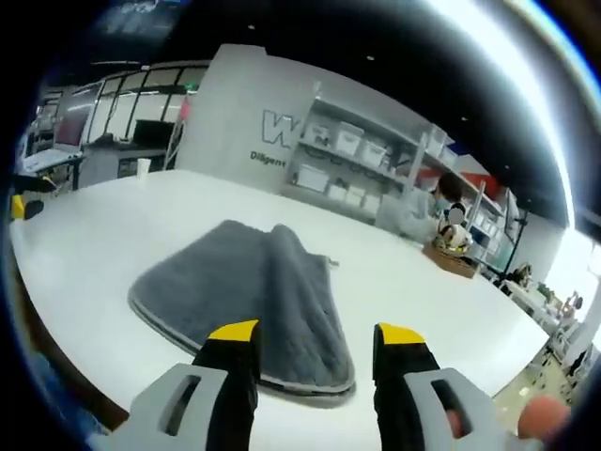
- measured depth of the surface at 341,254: 0.61 m
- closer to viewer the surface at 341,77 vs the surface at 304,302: the surface at 304,302
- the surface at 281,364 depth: 0.18 m
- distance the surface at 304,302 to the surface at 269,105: 2.87 m
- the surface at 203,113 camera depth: 2.08 m
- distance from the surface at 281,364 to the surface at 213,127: 2.92 m
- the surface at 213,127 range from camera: 2.21 m
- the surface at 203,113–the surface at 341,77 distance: 2.08 m
